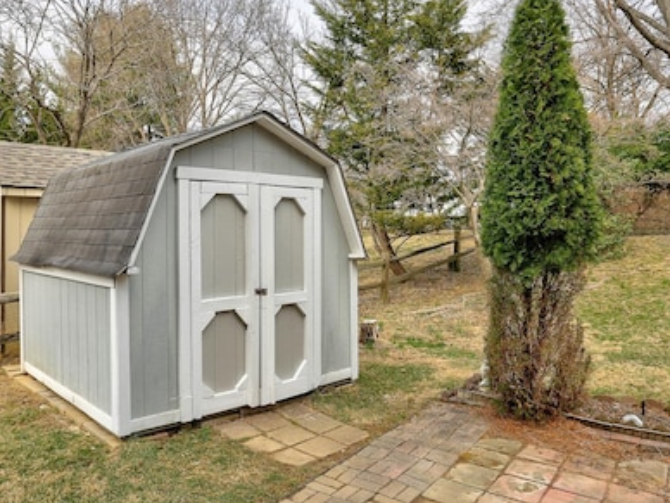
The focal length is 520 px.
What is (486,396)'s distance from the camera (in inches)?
199

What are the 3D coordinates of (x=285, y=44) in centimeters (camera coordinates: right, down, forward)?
(-151, -621, 1554)

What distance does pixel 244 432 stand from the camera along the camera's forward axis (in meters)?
4.33

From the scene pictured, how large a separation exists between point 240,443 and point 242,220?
6.28 ft

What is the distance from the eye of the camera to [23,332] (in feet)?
19.1

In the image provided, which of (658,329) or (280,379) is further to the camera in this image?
(658,329)

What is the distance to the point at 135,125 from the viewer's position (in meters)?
17.6

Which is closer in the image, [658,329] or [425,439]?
[425,439]

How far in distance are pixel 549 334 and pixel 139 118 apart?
16748 millimetres

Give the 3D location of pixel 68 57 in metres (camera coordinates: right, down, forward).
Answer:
(-8.69, -6.28, 16.40)

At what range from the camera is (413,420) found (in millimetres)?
4639

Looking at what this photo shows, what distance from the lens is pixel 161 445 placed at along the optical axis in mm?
3983

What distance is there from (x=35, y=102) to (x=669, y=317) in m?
18.1

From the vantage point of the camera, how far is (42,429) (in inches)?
168

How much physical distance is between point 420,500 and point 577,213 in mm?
2529

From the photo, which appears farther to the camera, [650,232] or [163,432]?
[650,232]

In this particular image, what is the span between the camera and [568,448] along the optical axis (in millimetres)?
4032

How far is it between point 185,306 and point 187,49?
1492 centimetres

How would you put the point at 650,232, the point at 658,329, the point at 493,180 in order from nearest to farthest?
1. the point at 493,180
2. the point at 658,329
3. the point at 650,232

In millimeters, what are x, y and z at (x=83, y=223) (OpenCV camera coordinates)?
(-2338, -257, 4683)

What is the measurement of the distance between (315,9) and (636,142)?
8478 mm

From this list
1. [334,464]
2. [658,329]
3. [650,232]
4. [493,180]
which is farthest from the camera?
[650,232]

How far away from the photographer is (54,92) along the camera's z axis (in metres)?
16.6
